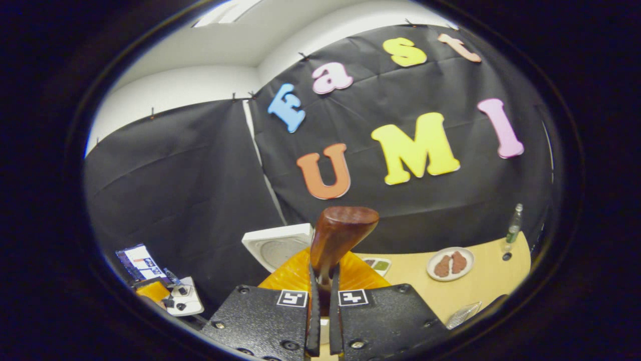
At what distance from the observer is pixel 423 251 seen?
618 mm

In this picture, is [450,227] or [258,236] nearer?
[258,236]

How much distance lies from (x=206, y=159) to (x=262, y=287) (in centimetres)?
116.1

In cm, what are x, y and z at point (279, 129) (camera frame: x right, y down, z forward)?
(-27.6, -41.5, 98.5)

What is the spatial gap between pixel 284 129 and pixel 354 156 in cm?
51.5

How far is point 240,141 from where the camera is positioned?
0.937m

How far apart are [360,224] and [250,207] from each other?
979 millimetres

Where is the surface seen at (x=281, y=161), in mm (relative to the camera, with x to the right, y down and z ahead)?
(-260, -166, 1009)

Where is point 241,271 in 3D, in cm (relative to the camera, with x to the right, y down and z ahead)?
(-55.8, 68.2, 86.7)

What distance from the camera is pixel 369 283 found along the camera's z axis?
80 millimetres

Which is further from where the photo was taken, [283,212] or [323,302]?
[283,212]

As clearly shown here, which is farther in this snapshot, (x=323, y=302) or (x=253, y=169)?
(x=253, y=169)

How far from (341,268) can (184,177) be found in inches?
50.59

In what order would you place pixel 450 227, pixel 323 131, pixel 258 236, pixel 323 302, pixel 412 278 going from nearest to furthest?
pixel 323 302
pixel 258 236
pixel 412 278
pixel 450 227
pixel 323 131

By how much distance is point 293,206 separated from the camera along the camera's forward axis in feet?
3.300

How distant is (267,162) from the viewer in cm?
105.9

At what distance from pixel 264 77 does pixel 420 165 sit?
155.2cm

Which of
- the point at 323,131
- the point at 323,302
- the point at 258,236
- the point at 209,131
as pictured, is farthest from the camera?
the point at 209,131

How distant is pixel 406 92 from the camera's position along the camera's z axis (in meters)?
0.558

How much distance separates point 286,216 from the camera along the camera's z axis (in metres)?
1.052

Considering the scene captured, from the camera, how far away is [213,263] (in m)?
0.854

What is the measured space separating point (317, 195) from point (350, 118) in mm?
509

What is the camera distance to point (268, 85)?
0.965 metres
